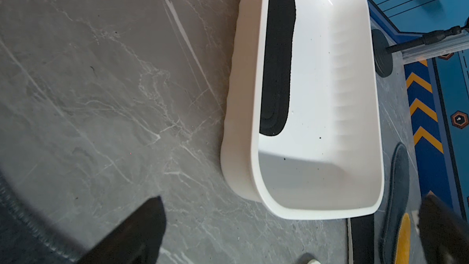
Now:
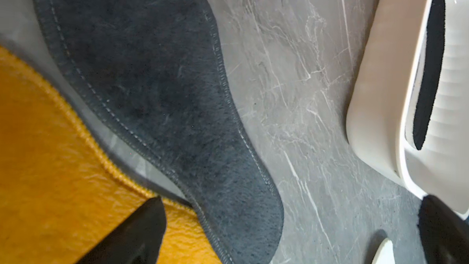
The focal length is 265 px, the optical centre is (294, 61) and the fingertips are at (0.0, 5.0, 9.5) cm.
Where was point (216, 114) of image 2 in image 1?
out of view
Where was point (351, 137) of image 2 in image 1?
[227, 181]
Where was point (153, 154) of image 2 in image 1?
out of view
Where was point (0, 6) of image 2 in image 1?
out of view
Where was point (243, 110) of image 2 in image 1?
[57, 213]
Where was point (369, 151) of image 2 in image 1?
[244, 191]
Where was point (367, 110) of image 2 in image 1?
[231, 148]
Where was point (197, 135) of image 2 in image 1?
out of view
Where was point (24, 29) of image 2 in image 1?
out of view
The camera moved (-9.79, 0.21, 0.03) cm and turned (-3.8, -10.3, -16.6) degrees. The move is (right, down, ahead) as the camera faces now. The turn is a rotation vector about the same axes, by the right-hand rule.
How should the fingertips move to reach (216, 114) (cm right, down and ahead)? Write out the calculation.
Match in image 1: out of view, so can't triangulate
Depth by eye ≈ 17.6 cm
Right of the camera ≈ -5.2 cm
Down from the camera ≈ 3.3 cm
From the fingertips = (right, down, depth) − fingertips = (-5.2, 3.3, 17.6) − (0.0, 5.0, 9.5) = (-5.2, -1.7, 8.1) cm
If I closed now, would that point be between the fingertips? no
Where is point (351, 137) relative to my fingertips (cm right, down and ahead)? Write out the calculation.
Match in image 1: (227, 181)
Lens distortion: small
Corrected for the turn = (227, 181) rotated by (3.8, 10.3, 16.6) degrees = (250, 141)
Parallax in x = 250 − 351 = -101 px
Pixels from centre = 250 − 294 = -44 px
Depth = (focal length × move right − pixels from centre × move ahead) ÷ parallax = (265 × (-9.79) − (-44) × 0.03) ÷ (-101) = (-2594.35 − (-1.32)) ÷ (-101) = -2593.03 ÷ (-101) = 25.7 cm
Right of the camera ≈ 5.6 cm
Down from the camera ≈ 6.9 cm
From the fingertips = (right, down, depth) − fingertips = (5.6, 6.9, 25.7) − (0.0, 5.0, 9.5) = (5.6, 1.9, 16.2) cm
If I closed now, would that point be between the fingertips? no
